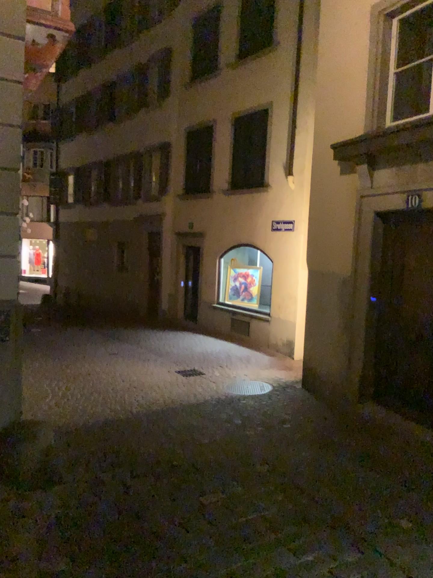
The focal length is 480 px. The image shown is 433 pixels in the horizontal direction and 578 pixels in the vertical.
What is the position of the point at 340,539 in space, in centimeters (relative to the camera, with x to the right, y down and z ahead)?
(76, 156, 293)

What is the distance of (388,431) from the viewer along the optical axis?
15.8ft

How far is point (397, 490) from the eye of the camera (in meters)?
3.62

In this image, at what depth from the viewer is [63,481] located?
3.64 m

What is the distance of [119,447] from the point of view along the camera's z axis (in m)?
4.37

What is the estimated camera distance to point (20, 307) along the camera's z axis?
3.68 metres

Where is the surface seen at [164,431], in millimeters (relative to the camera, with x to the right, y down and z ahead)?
(-505, 1470, 4777)

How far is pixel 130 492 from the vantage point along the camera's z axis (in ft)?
11.5

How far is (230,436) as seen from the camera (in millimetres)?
4680

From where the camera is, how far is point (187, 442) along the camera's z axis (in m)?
4.50

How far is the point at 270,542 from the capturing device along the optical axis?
9.44 feet

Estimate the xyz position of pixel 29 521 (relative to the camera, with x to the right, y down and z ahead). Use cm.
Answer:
(-117, 149, 302)

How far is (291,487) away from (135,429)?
71.7 inches

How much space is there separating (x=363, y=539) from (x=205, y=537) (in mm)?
964

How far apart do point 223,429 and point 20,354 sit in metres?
2.18
